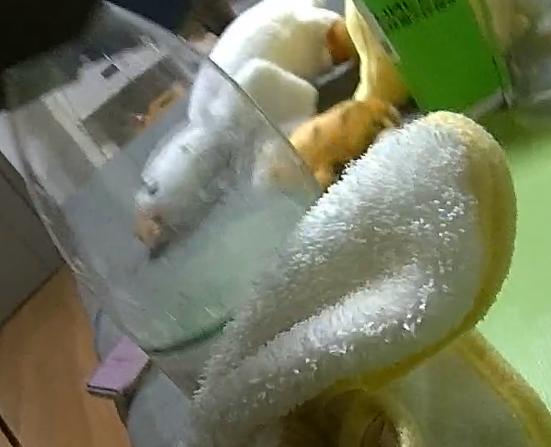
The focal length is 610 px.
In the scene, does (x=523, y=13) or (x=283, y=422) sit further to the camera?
(x=523, y=13)

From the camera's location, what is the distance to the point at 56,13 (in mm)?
117

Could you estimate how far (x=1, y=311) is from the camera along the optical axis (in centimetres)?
277.7

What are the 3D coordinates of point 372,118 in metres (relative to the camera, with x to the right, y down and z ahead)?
(0.071, -0.080, 0.460)

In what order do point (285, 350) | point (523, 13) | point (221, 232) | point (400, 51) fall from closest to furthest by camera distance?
point (285, 350), point (221, 232), point (523, 13), point (400, 51)

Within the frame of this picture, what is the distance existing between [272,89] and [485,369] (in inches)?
19.83

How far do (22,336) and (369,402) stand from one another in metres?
2.665

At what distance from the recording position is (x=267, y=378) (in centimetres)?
9.5

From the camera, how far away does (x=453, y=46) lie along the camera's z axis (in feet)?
1.379

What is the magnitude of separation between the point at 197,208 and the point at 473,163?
0.178ft

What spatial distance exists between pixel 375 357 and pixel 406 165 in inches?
1.18

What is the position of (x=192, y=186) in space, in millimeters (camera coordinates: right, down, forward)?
(-16, -7, 121)

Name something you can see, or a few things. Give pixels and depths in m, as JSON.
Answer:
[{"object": "white-and-yellow towel", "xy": [388, 271], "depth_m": 0.094}]

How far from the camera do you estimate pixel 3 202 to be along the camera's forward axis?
2.672 meters

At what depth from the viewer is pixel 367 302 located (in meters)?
0.094

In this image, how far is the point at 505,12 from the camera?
360 mm

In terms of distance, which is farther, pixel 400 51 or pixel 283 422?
pixel 400 51

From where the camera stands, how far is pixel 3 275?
9.009 feet
